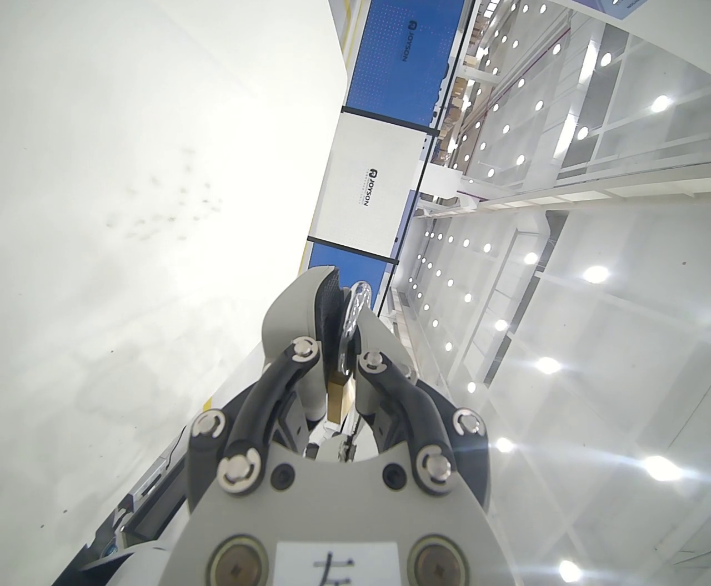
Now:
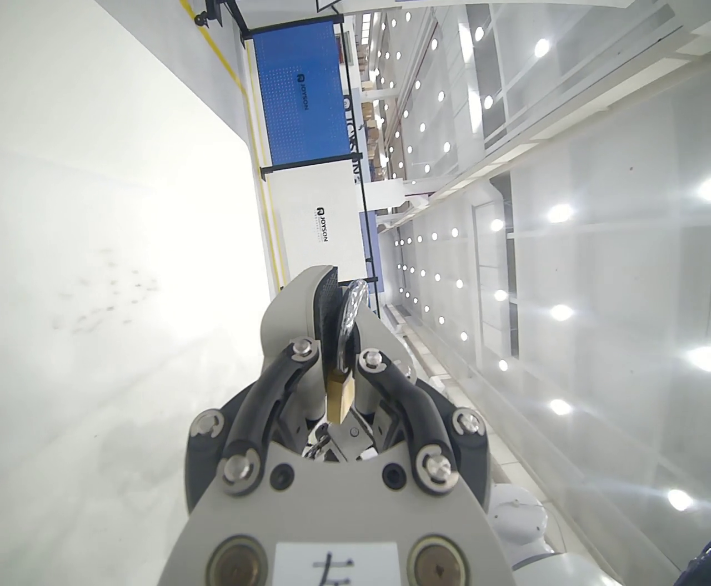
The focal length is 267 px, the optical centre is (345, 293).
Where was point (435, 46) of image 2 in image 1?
[556, 52]
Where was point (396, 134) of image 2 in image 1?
[477, 124]
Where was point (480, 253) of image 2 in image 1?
[502, 278]
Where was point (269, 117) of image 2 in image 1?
[362, 52]
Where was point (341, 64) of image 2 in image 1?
[459, 30]
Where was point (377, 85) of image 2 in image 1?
[481, 65]
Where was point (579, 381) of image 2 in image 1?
[533, 431]
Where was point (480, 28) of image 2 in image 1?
[609, 54]
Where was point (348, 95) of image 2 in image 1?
[452, 65]
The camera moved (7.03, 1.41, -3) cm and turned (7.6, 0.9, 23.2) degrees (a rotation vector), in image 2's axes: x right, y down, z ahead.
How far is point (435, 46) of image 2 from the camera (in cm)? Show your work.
Same point in image 1: (556, 52)
Lens distortion: too large to triangulate
Depth ≈ 726.1 cm
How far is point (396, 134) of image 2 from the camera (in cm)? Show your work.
Same point in image 1: (477, 124)
Lens distortion: small
Corrected for the turn = (477, 124) rotated by (-7.6, -0.9, -23.2) degrees = (398, 137)
Shift in y = 137 − 134 = 3 px, too small to triangulate
Depth ≈ 879.8 cm
